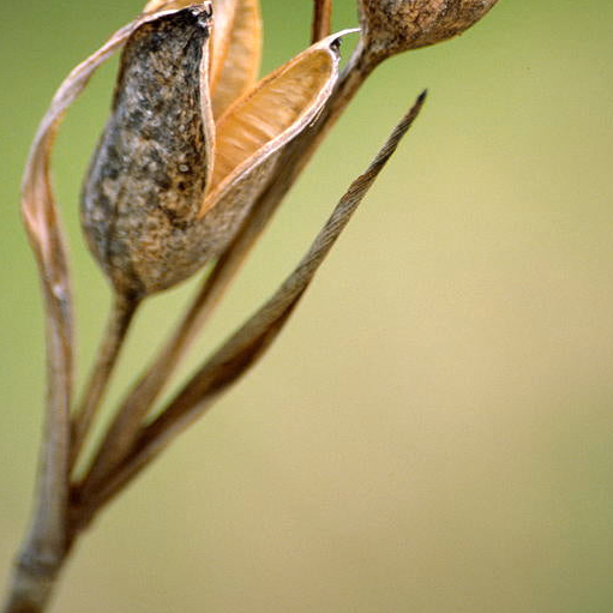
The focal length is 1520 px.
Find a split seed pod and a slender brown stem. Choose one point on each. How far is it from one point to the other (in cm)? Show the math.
Split seed pod: pixel (194, 128), depth: about 16.3 cm
Slender brown stem: pixel (217, 288), depth: about 17.8 cm
Offset in the image plane: about 1.9 cm
Depth offset = 17.8 - 16.3 = 1.5 cm
Distance = sqrt(offset in the image plane^2 + depth offset^2) = sqrt(1.9^2 + 1.5^2) = 2.4 cm
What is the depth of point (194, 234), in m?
0.170
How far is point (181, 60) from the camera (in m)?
0.161
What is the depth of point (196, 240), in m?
0.170
